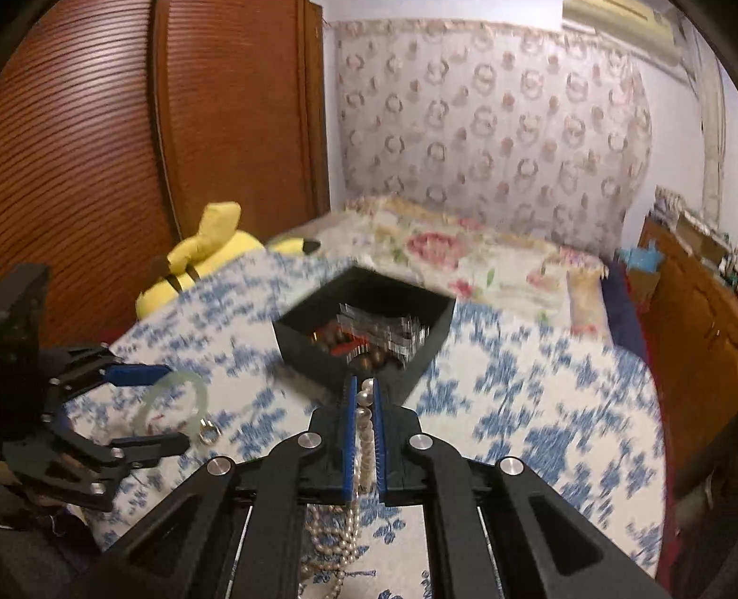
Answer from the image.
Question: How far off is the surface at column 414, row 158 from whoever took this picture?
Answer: The surface at column 414, row 158 lies at roughly 194 cm from the camera.

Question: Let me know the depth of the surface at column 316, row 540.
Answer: The camera sees the surface at column 316, row 540 at a depth of 14 cm.

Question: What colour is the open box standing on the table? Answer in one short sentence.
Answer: The open box is black.

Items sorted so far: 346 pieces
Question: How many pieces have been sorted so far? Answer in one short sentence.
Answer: So far, 346 pieces have been sorted.

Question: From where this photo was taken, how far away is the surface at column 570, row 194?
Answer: From the viewpoint of this photo, the surface at column 570, row 194 is 153 cm away.

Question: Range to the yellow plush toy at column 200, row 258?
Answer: The yellow plush toy at column 200, row 258 has a depth from the camera of 64 cm.

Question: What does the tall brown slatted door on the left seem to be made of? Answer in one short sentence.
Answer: It seems to be made of wood.

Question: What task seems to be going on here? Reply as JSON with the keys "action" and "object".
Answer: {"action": "picking up from the table, apparently to put in the open box", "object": "string of pearl-like beads"}

